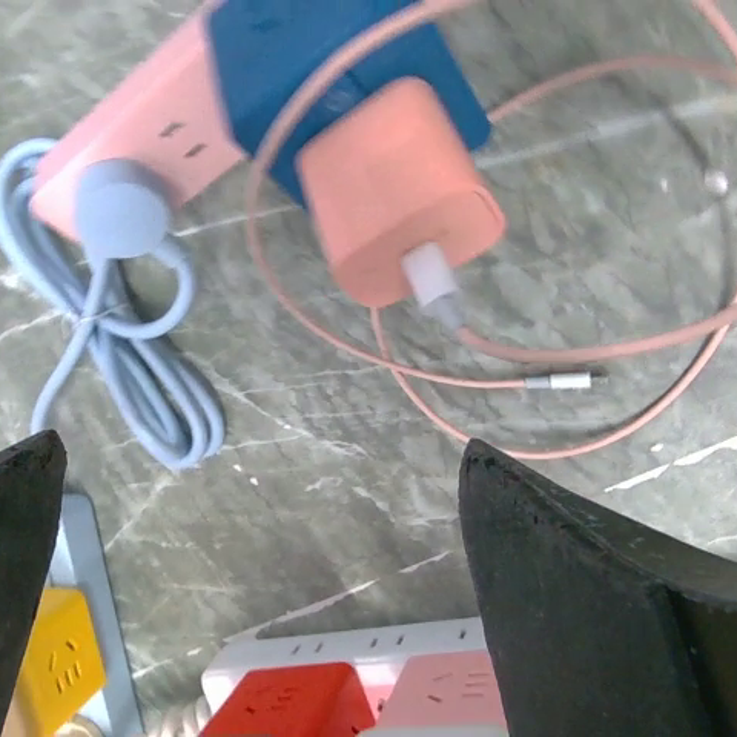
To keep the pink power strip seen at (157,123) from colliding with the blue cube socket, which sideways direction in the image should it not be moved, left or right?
right
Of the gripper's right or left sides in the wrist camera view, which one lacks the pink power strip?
right
